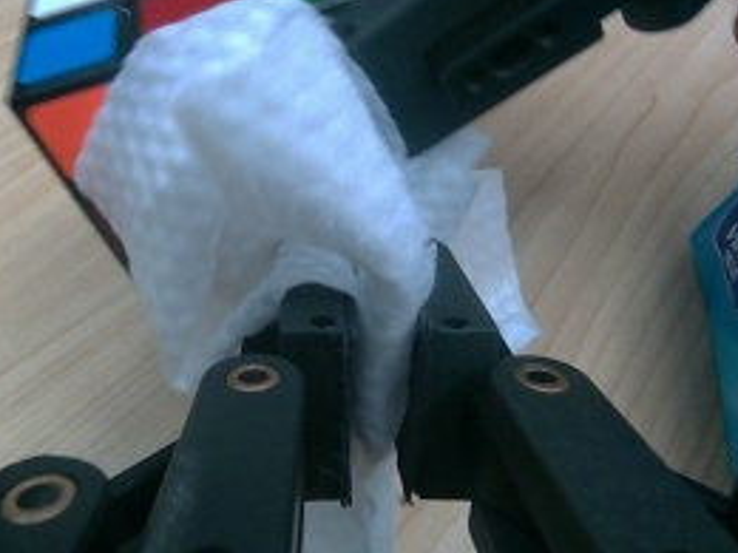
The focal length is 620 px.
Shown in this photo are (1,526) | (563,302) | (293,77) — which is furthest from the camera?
(563,302)

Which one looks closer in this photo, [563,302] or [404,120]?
[404,120]

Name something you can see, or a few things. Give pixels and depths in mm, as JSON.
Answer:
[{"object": "white wipe", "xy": [271, 177], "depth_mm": 73}, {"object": "cube", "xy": [131, 7], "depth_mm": 90}]

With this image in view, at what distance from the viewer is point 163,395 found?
0.16 meters

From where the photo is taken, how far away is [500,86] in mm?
87

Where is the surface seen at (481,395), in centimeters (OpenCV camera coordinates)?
(1.3, 1.4, 7.5)

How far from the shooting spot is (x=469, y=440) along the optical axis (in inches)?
3.14

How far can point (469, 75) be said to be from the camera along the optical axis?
0.280 feet

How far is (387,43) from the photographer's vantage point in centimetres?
7.9

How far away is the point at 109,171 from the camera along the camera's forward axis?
3.44 inches

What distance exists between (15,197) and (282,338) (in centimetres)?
16.7

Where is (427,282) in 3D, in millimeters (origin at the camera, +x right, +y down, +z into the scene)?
(7, 1, 84)

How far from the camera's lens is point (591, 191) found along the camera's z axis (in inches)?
8.64

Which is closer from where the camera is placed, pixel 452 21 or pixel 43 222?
pixel 452 21

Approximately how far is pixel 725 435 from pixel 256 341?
142 mm

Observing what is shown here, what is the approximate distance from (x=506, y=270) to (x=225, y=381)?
0.06 m

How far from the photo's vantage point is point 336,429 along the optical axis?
0.08 m

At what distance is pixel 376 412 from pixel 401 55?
49 mm
